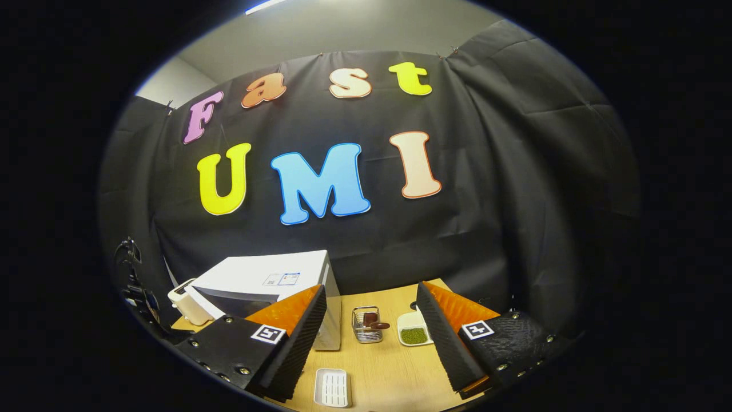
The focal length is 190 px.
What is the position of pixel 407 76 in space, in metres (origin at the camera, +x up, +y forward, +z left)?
(0.742, 0.654, -0.197)

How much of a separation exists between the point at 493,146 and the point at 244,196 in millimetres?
1050

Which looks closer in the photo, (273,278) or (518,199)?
(273,278)

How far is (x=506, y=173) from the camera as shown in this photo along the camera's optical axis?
57.2cm

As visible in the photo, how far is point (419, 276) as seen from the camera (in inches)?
25.90

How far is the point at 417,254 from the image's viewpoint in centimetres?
66.3

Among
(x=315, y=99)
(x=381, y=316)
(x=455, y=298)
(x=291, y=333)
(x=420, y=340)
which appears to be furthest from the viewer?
(x=315, y=99)

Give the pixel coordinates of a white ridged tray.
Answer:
(331, 387)

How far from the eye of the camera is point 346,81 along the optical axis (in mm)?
628

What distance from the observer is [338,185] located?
25.52 inches

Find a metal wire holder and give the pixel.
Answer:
(368, 337)

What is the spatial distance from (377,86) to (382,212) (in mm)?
639

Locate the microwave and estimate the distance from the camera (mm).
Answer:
(269, 280), 373 mm

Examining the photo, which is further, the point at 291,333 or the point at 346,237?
the point at 346,237

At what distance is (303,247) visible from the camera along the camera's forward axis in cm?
64.2

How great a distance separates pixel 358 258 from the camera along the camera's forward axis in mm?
650

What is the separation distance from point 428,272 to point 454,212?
0.29m

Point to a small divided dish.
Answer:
(413,332)

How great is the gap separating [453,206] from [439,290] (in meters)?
0.63

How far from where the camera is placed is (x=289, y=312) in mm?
92

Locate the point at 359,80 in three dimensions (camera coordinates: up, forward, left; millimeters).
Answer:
(667, 636, 36)
